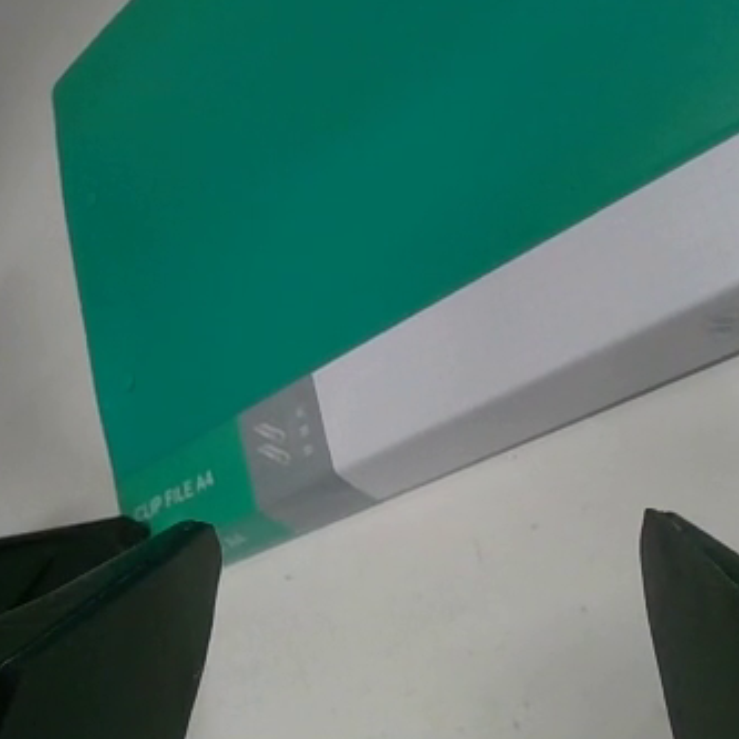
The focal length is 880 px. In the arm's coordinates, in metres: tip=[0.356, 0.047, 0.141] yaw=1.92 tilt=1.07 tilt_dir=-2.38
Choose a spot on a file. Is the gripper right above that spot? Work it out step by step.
File: at (456, 149)
Where the gripper would land: (696, 509)
Gap right in the image ≈ -0.061 m
Gap up in the image ≈ 0.108 m
Image right, in the arm's axes = (cos(yaw), sin(yaw)) = (cos(1.92), sin(1.92)) = (-0.342, 0.940)
Image up, in the arm's axes = (-sin(yaw), cos(yaw)) = (-0.940, -0.342)
Move = gap right · image right + gap up · image up = -0.061 · (-0.342, 0.940) + 0.108 · (-0.940, -0.342) = (-0.081, -0.094) m
Target = tip + move = (0.356, 0.047) + (-0.081, -0.094) = (0.275, -0.047) m
Distance to move = √((-0.081)² + (-0.094)²) = 0.124 m
Lined up (within 0.02 m)? 0.124 ≥ 0.02, so no
